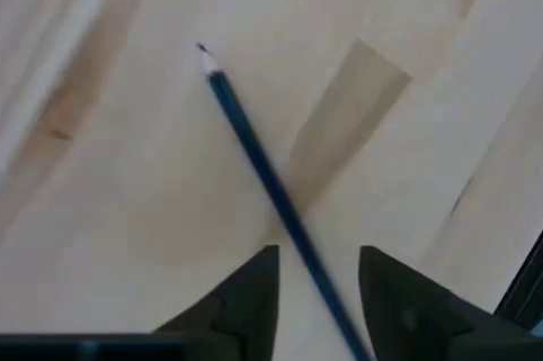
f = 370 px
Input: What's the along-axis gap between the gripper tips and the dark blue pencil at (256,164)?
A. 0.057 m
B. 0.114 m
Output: A
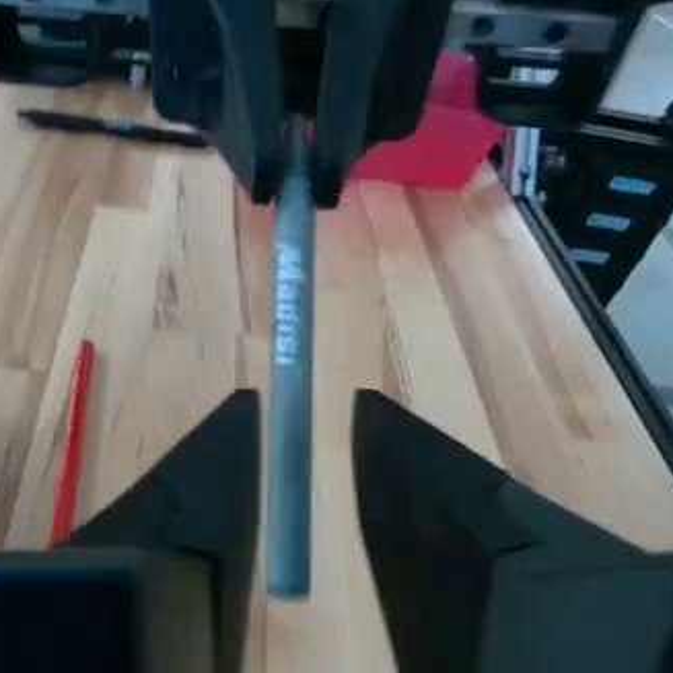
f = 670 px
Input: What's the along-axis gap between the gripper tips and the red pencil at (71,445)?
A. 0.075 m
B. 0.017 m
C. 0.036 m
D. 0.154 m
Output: D
